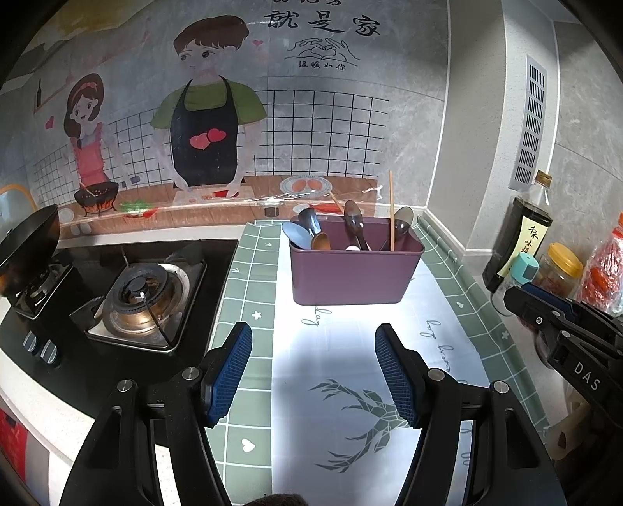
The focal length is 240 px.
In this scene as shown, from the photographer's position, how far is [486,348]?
291mm

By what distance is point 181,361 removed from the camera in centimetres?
26.2

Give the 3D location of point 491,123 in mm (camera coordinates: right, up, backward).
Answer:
(324, 253, -286)

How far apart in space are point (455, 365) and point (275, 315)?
27.7 centimetres

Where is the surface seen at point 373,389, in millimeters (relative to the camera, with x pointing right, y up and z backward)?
(73, -153, -256)

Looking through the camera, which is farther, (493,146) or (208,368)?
(493,146)

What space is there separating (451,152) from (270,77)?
0.42 metres

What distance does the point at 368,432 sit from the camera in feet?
0.69

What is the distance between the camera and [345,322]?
1.124ft

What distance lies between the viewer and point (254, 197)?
0.54 meters

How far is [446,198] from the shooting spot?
0.48 meters

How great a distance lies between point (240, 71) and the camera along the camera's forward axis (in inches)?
14.00

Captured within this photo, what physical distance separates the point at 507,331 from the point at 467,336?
0.08m

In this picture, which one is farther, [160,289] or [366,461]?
[160,289]

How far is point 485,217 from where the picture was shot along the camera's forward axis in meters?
0.38

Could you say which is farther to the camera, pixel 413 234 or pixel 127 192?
pixel 127 192

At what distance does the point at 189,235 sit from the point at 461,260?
0.60 metres

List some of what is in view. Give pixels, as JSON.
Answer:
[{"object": "stove", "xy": [143, 295]}]
